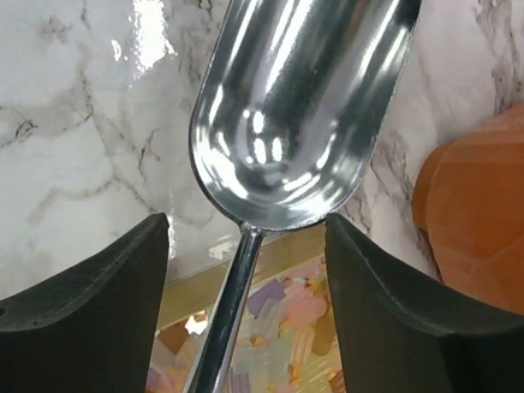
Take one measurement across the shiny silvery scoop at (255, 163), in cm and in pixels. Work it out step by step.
Real size: about 5.2 cm
Edge pixels: (189, 140), (348, 196)
Size in the image = sqrt((348 - 189)^2 + (196 - 140)^2) = 169 px
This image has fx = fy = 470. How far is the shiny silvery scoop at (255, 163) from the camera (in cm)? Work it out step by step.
Depth = focal length * real size / size in the image = 470 * 5.2 / 169 = 14.5 cm
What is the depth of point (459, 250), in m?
0.310
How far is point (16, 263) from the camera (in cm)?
27.4
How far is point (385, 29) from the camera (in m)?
0.152
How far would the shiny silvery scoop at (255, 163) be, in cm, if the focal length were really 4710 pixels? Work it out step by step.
Depth = focal length * real size / size in the image = 4710 * 5.2 / 169 = 144.9 cm
